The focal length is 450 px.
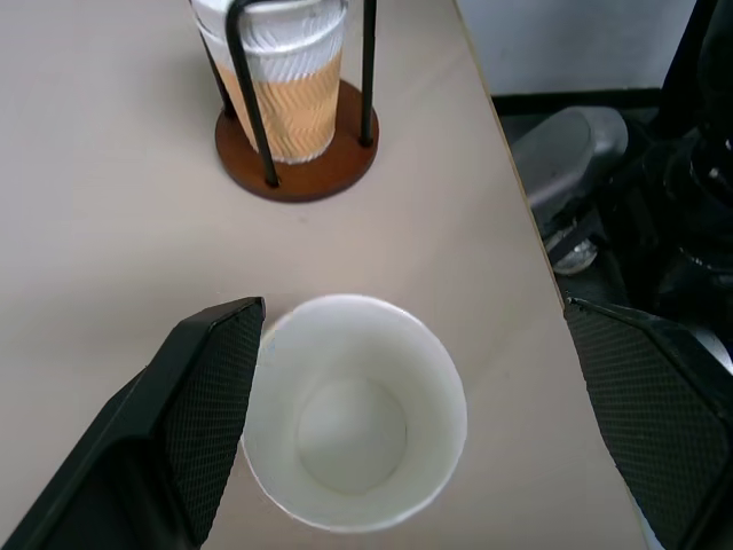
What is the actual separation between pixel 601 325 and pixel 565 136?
0.420 meters

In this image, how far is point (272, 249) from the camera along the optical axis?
0.261 m

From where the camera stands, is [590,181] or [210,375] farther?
[590,181]

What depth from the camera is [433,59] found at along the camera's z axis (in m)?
0.338

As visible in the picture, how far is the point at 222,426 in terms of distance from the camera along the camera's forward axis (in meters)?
0.079

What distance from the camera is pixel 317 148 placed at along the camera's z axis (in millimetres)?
272

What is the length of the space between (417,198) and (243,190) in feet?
0.351

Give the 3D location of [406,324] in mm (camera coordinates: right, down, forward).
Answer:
(15, 18, 167)

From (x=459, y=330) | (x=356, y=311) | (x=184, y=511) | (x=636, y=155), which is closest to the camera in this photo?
(x=184, y=511)

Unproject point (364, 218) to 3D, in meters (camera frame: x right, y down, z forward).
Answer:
(-0.001, -0.035, 0.271)

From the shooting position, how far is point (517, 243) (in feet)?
0.868

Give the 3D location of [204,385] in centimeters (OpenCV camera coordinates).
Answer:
(-2.6, 1.7, 7.1)

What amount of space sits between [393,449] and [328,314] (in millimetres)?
82

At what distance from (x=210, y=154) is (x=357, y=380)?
17.3cm

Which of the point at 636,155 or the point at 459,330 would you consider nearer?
the point at 459,330

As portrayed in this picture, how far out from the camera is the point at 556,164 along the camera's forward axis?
1.496 feet

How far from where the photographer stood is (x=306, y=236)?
26.5cm

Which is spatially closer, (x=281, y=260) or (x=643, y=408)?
(x=643, y=408)

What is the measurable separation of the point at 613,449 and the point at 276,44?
19.2cm

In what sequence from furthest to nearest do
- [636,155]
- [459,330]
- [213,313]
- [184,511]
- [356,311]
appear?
[636,155] → [459,330] → [356,311] → [213,313] → [184,511]

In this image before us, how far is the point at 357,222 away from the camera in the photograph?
10.63 inches

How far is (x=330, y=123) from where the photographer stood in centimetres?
26.3

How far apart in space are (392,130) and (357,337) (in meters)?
0.170
